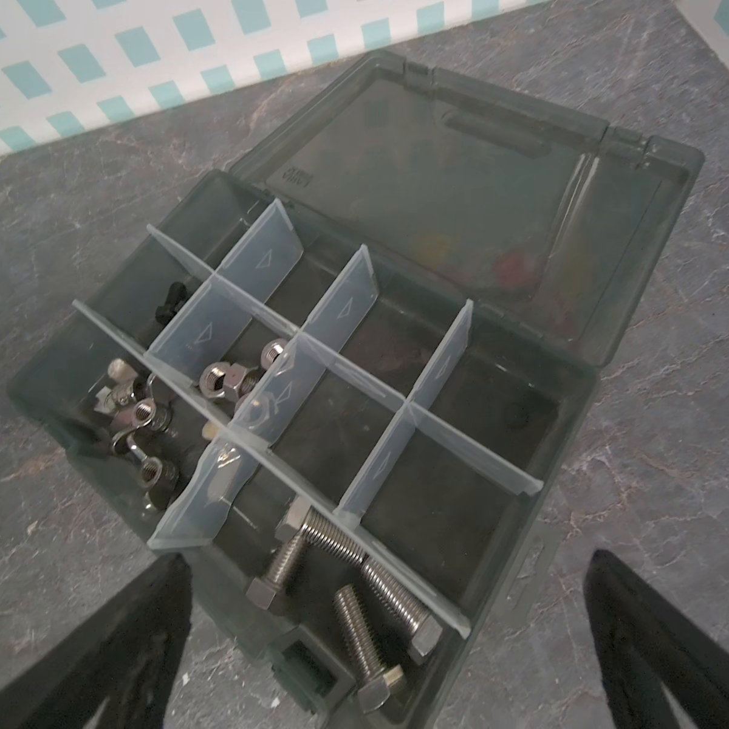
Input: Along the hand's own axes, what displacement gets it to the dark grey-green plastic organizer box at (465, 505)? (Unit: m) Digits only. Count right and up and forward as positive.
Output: [0.047, -0.092, 0.109]
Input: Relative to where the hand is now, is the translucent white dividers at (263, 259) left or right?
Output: left
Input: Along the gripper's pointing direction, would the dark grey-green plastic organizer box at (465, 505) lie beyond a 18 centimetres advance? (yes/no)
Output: no
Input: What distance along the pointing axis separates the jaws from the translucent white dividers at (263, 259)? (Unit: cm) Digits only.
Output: 22.1
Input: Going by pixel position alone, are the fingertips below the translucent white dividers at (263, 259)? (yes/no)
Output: yes
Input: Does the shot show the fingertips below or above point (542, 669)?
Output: above
